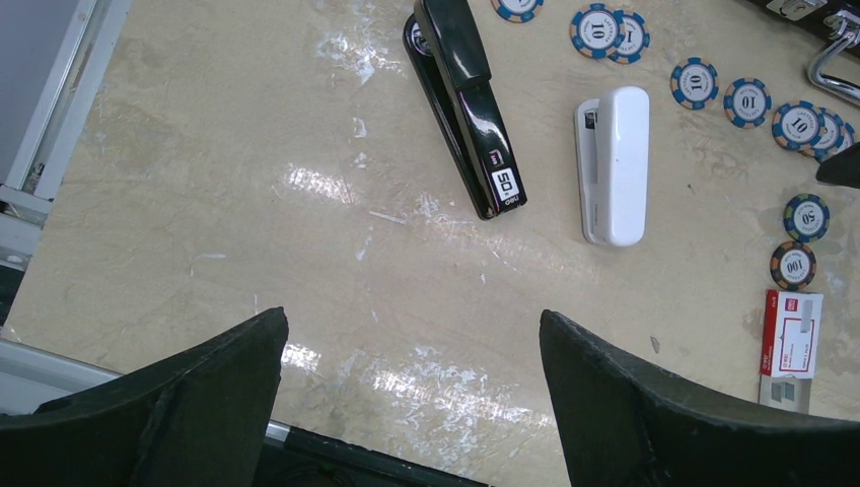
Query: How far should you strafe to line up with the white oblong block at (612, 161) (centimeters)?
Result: Around 12.2 cm right.
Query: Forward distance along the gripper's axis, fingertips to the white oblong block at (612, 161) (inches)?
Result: The white oblong block at (612, 161) is 5.8 in ahead.
